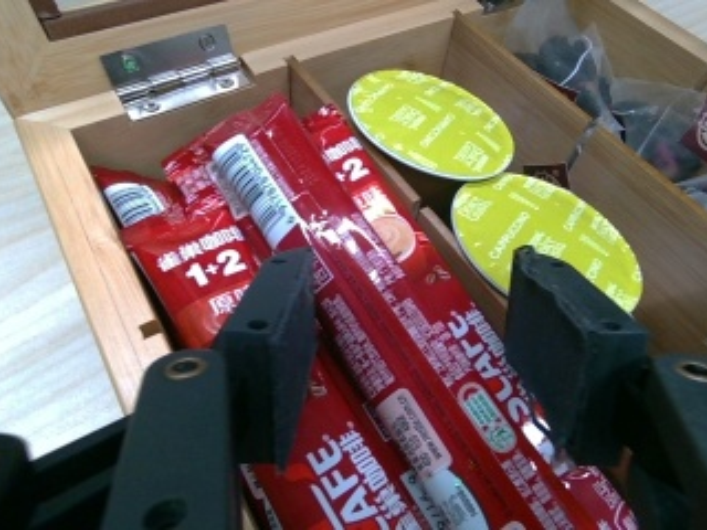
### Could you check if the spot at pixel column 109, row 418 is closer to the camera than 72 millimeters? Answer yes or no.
no

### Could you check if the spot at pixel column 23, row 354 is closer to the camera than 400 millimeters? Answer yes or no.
yes

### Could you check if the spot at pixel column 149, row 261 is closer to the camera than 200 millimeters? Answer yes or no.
yes

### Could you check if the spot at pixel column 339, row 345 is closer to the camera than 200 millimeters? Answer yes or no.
yes

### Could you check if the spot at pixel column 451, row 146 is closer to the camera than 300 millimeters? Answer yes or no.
yes

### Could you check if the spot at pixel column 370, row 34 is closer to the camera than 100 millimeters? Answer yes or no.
no

